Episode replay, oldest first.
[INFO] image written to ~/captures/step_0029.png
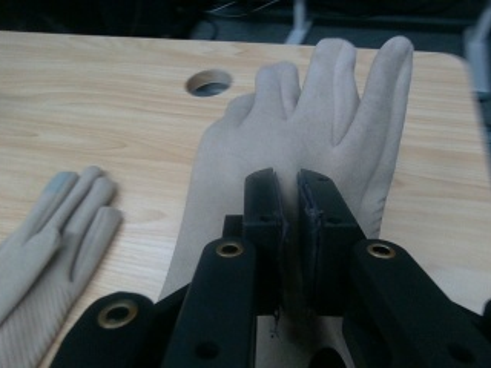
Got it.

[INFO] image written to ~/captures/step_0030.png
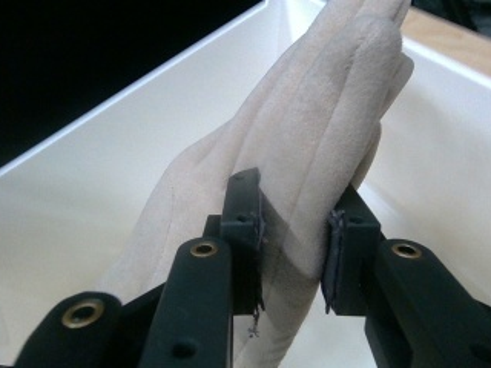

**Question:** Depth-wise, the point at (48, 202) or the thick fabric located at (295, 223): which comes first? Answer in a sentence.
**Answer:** Checking the point at (48, 202) against the thick fabric located at (295, 223), the one with less depth is the thick fabric located at (295, 223).

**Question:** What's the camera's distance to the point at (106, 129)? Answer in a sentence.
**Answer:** The z-distance from the camera to the point at (106, 129) is 0.210 m.

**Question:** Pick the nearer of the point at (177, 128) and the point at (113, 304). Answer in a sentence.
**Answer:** In this photo, of the point at (177, 128) and the point at (113, 304), the one closer to the camera is the point at (113, 304).

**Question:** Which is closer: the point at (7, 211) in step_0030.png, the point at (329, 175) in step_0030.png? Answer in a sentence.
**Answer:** In the comparison between the point at (7, 211) in step_0030.png and the point at (329, 175) in step_0030.png, the closer to the camera is the point at (329, 175) in step_0030.png.

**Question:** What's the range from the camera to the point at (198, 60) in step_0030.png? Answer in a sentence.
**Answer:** The distance from the camera to the point at (198, 60) in step_0030.png is 0.214 m.

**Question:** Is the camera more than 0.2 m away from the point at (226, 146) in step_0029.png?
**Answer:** No

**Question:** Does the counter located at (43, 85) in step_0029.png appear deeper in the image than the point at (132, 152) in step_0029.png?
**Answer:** Yes

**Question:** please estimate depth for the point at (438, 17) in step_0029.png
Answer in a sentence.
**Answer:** In camera coordinates, the point at (438, 17) in step_0029.png has a depth of 1.560 m.

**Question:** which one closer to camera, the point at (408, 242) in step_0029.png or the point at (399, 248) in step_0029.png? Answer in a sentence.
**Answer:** Comparing how far the point at (408, 242) in step_0029.png and the point at (399, 248) in step_0029.png are from the camera, the nearer is the point at (399, 248) in step_0029.png.

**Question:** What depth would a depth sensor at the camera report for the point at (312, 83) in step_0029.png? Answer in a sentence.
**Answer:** The depth at the point at (312, 83) in step_0029.png is 0.164 m.

